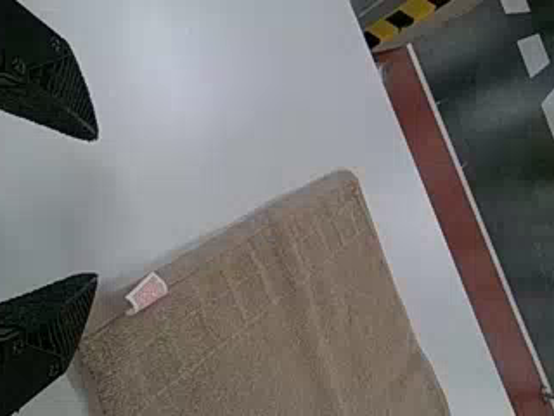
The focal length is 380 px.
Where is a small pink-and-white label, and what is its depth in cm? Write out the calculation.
Location: (148, 292)
Opposite edges: (129, 302), (163, 280)
Span in pixels = √((163 − 129)² + (302 − 280)²) = 40 px
Actual span ≈ 2.5 cm
Distance = focal length × actual span / span in pixels = 380 × 2.5 / 40 = 23.8 cm
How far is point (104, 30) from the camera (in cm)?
28.7
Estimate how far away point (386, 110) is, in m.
0.514
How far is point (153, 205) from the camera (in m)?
0.277
